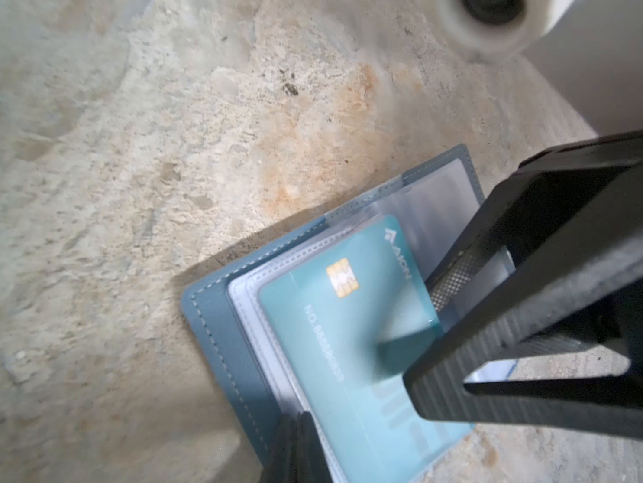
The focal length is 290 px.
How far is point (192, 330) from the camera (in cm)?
9.2
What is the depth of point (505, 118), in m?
0.193
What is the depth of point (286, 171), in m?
0.114
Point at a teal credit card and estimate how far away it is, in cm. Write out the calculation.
Pixel: (348, 304)
Edge pixels: (323, 250), (425, 469)
Span in pixels = √((425 - 323)² + (469 - 250)²) = 242 px
Physical span ≈ 8.5 cm
Depth = focal length · physical span / span in pixels = 290 · 8.5 / 242 = 10.2 cm
